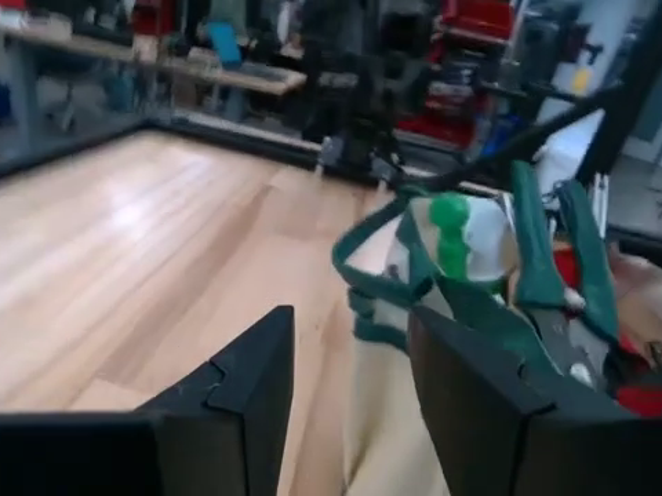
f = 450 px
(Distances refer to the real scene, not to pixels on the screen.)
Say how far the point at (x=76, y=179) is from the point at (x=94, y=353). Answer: 320 mm
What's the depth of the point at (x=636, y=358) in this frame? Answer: 220 mm
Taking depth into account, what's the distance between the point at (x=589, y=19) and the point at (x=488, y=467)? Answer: 4840 mm
